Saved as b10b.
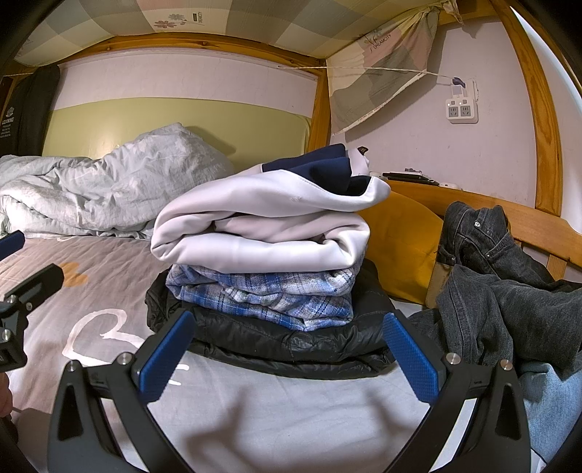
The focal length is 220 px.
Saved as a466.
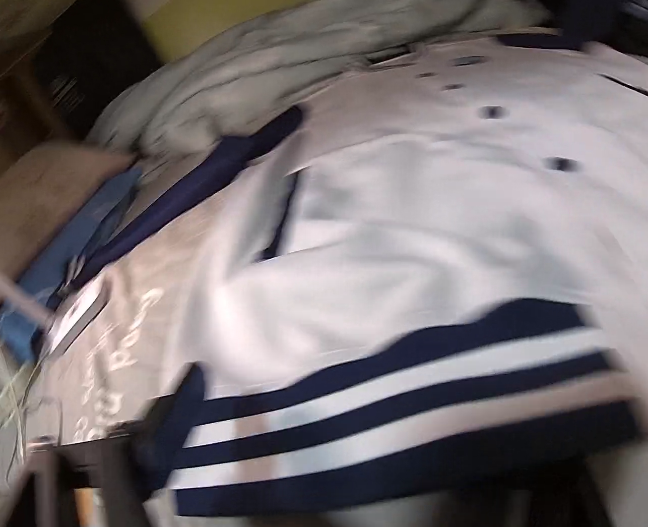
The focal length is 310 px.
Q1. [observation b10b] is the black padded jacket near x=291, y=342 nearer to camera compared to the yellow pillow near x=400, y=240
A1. Yes.

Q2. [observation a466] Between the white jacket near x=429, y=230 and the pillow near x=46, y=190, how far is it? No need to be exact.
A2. About 84cm apart.

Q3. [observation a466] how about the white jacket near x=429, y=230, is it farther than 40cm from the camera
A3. No.

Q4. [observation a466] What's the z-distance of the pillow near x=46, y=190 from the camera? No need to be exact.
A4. Estimated at 52cm.

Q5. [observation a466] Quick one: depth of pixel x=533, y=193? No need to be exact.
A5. 15cm.

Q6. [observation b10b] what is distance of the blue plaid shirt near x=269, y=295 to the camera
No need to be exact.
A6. Estimated at 19cm.

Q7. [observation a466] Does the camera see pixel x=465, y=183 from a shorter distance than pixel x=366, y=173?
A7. Yes.

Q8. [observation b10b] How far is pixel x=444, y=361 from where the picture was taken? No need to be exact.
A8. The depth is 6cm.

